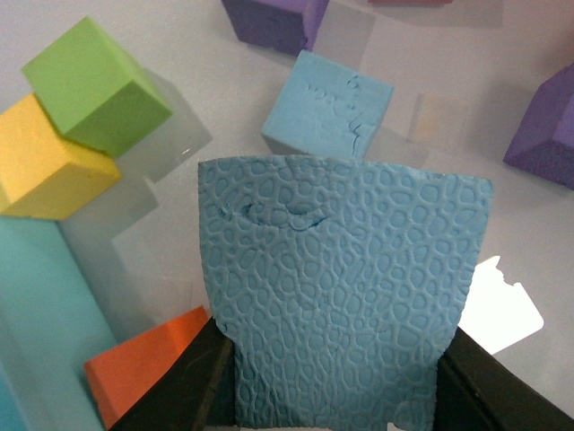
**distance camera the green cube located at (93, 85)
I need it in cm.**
23 cm

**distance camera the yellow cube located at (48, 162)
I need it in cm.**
23 cm

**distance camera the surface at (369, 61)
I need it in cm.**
28 cm

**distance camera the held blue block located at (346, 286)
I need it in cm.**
7 cm

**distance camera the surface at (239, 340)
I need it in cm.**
8 cm

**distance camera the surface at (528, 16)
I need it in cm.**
26 cm

